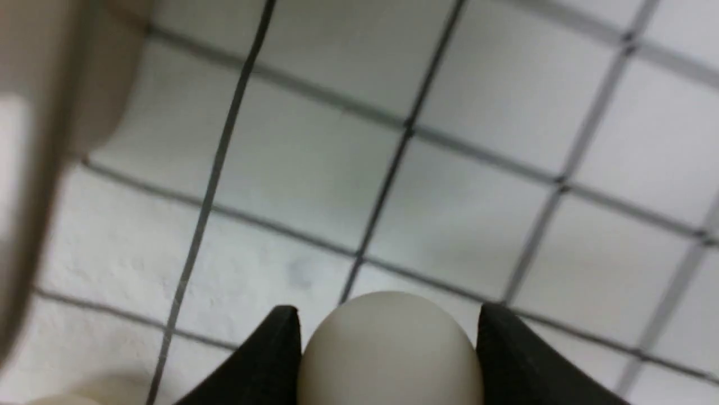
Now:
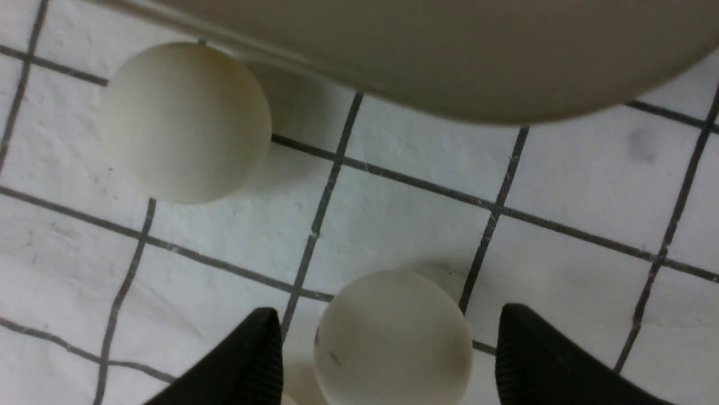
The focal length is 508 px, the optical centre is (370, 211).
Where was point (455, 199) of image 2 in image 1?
[128, 321]
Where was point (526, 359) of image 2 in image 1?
on the gripper
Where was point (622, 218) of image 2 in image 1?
hidden
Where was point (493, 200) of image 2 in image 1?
[164, 322]
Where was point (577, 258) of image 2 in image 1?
hidden
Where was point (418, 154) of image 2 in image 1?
[89, 279]
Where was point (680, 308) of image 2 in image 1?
out of view
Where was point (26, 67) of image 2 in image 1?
out of view
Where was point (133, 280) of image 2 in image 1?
out of view
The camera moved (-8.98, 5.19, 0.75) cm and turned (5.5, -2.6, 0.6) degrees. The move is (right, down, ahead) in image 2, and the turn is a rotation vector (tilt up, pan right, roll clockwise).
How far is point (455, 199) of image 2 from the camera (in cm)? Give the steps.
Same point in image 1: (128, 321)
Lens distortion: small
Without the rotation = (128, 321) rotated by (-5.5, 2.6, -0.6) degrees = (151, 373)
Disparity in x = 151 - 455 = -304 px
Pixels from centre = 151 - 370 = -219 px
Depth = (focal length × move right - pixels from centre × move ahead) / disparity = (508 × (-8.98) - (-219) × 0.75) / (-304) = (-4561.84 - (-164.25)) / (-304) = -4397.59 / (-304) = 14.5 cm
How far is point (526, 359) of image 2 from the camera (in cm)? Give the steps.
Same point in image 1: it moves with the camera, so can't triangulate
Depth ≈ 9.8 cm
